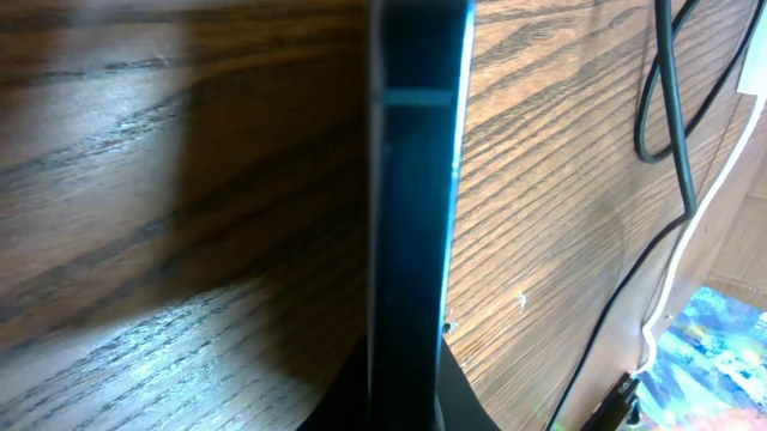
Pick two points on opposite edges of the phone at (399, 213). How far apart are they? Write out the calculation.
Real size: about 1.2 cm
Opposite edges: (369, 212), (451, 217)
Size in the image = sqrt((451 - 369)^2 + (217 - 212)^2) = 82 px
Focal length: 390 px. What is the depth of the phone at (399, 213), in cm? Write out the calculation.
Distance from the camera = focal length * real size / size in the image = 390 * 1.2 / 82 = 5.7 cm
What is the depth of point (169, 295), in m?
0.083
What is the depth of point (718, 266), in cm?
77.8
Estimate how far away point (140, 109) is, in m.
0.067
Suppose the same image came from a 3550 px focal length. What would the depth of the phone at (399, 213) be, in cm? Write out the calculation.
Distance from the camera = focal length * real size / size in the image = 3550 * 1.2 / 82 = 52.0 cm
